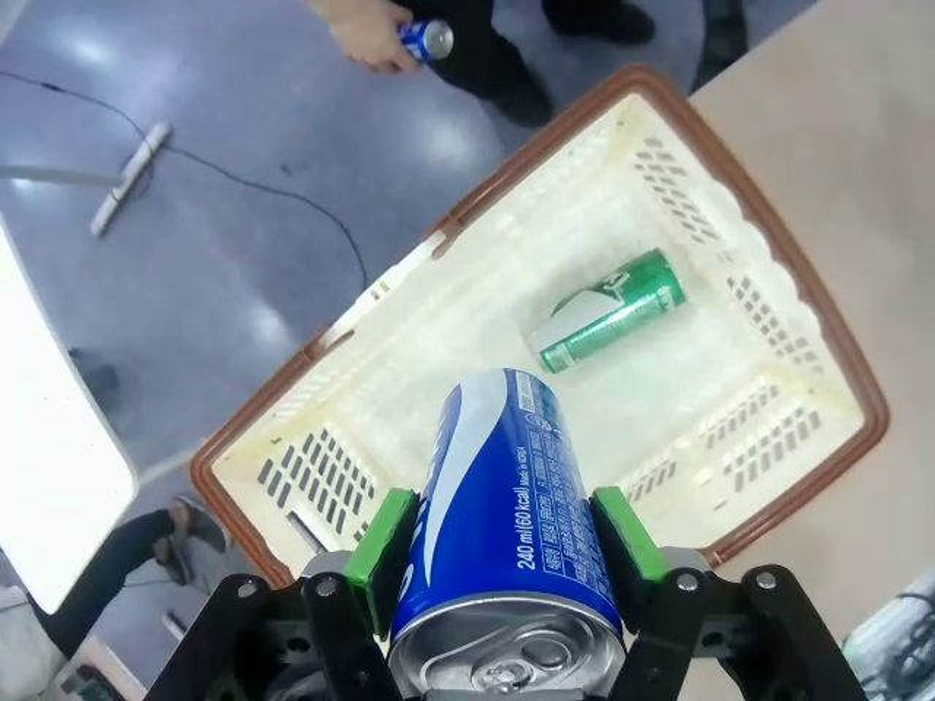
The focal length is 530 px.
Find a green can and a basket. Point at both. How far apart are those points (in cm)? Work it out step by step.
Green can: pixel (612, 310), depth ≈ 40.4 cm
Basket: pixel (789, 285), depth ≈ 24.4 cm
Offset in the image plane ≈ 5.7 cm
Depth offset = 40.4 - 24.4 = 16.0 cm
Total distance = √(offset in the image plane² + depth offset²) = √(5.7² + 16.0²) = 17.0 cm
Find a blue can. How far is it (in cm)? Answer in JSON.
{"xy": [504, 548], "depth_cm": 10.1}
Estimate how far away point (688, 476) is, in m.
0.372
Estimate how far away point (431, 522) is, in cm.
11.8
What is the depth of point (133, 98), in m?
1.446
